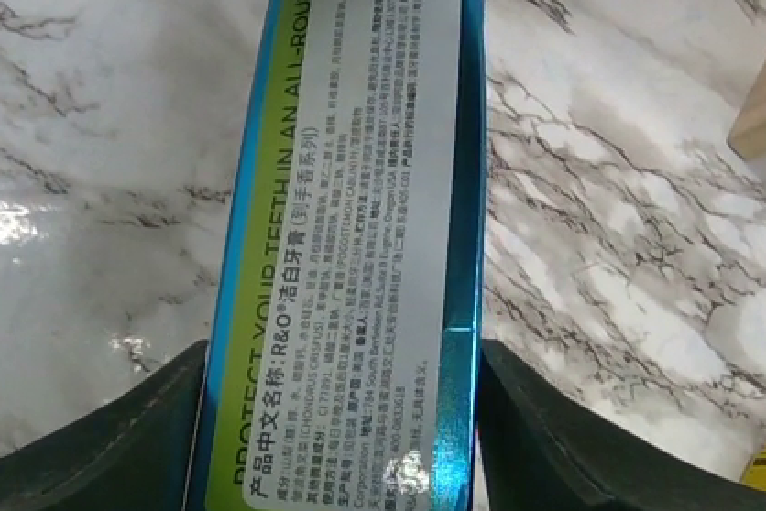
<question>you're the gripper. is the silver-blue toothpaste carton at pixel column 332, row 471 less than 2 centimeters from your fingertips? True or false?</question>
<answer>false</answer>
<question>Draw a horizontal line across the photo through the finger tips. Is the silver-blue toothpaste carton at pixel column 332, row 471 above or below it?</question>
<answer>below</answer>
